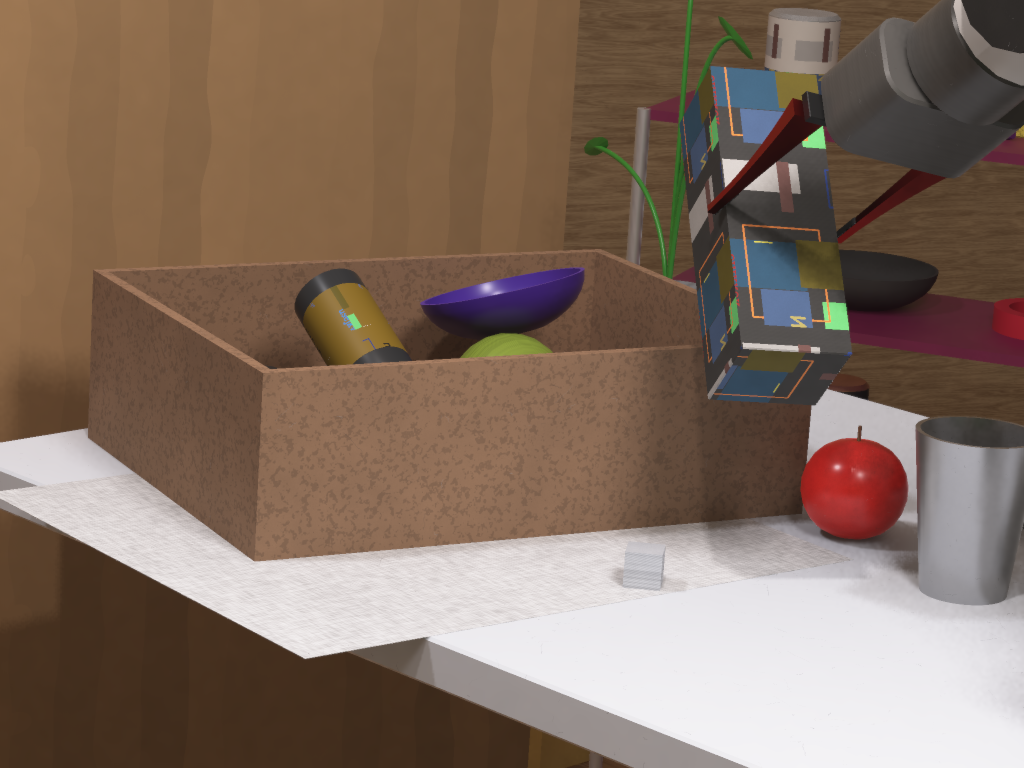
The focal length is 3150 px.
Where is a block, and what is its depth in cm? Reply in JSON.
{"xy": [644, 566], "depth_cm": 193.7}
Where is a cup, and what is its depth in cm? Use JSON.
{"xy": [968, 507], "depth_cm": 193.1}
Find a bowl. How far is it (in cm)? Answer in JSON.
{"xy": [508, 307], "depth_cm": 216.7}
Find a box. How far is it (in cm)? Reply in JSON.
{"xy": [763, 245], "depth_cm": 189.6}
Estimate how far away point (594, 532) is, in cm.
205.4
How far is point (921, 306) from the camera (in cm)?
336.4
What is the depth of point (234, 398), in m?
1.959
